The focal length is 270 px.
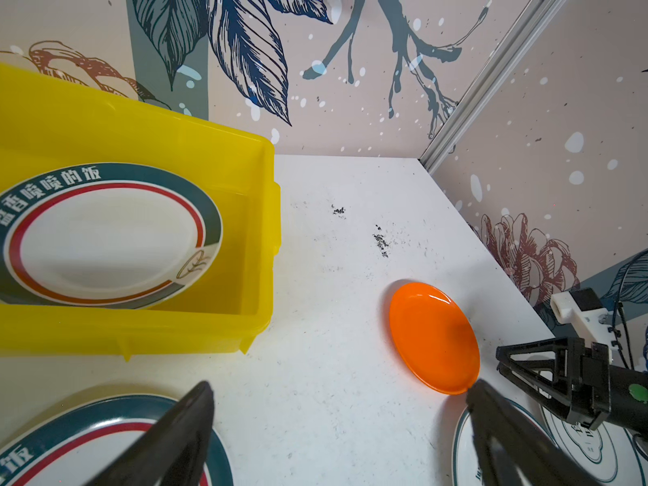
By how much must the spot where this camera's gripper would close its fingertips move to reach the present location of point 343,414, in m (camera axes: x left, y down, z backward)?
(-0.017, 0.124, -0.205)

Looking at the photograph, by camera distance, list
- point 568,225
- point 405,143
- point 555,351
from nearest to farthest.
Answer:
point 555,351 < point 568,225 < point 405,143

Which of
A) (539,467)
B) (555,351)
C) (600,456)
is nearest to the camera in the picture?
(539,467)

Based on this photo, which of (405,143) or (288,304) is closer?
(288,304)

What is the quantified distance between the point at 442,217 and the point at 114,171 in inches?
22.56

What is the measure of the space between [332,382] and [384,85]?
0.498 metres

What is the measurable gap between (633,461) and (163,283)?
0.709 metres

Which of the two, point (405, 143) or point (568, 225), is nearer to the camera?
point (568, 225)

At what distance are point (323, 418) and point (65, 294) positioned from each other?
10.53 inches

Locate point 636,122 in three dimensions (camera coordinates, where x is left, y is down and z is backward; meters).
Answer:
(-0.509, -0.184, -0.410)

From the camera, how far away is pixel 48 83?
0.947 ft

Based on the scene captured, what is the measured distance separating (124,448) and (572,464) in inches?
11.28

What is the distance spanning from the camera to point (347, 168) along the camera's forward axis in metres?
0.573

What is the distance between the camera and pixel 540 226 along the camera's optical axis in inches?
21.67

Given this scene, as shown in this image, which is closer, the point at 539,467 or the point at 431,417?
the point at 539,467

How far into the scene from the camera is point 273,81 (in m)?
0.434

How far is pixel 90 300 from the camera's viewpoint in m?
0.265

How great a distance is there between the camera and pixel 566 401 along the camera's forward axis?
0.275 m

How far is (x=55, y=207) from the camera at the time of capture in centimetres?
29.2

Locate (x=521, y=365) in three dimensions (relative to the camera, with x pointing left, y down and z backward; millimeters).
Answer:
(-260, 150, -347)

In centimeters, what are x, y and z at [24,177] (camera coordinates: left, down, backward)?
(32.7, -6.7, -31.8)

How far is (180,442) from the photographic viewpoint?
0.079 metres

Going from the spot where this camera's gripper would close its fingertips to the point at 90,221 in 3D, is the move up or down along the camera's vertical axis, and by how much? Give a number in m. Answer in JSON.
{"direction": "up", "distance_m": 0.071}

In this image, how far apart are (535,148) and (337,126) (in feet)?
1.354

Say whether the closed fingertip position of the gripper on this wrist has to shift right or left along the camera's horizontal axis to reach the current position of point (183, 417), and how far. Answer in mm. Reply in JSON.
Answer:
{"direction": "left", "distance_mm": 44}

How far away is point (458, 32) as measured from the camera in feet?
1.623

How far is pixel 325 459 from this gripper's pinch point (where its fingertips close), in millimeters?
231
